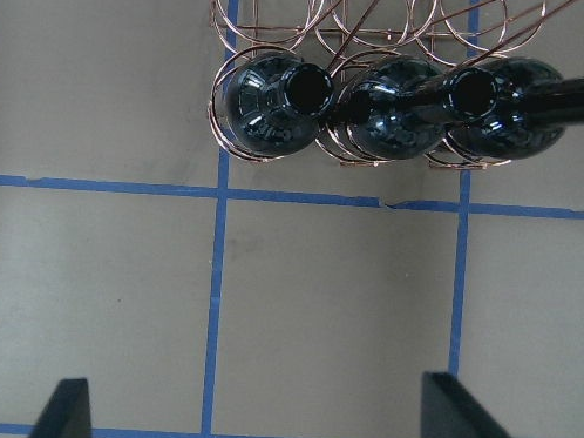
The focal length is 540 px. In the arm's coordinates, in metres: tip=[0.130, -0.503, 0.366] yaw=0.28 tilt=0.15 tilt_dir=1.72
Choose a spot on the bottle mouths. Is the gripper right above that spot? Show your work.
Bottle mouths: pixel (310, 92)
Where the gripper would land: (219, 267)
Offset right in the picture ~ 0.041 m
Offset up in the picture ~ 0.111 m
Picture right, in the arm's axes = (cos(yaw), sin(yaw)) = (cos(0.28), sin(0.28)) = (0.961, 0.276)
Picture up, in the arm's axes = (-sin(yaw), cos(yaw)) = (-0.276, 0.961)
Move = offset right * picture right + offset up * picture up = 0.041 * (0.961, 0.276) + 0.111 * (-0.276, 0.961) = (0.009, 0.118) m
New position = tip + move = (0.130, -0.503) + (0.009, 0.118) = (0.139, -0.385) m
Length of the move = sqrt(0.009**2 + 0.118**2) = 0.118 m
Lined up (within 0.02 m)? 0.118 >= 0.02, so no
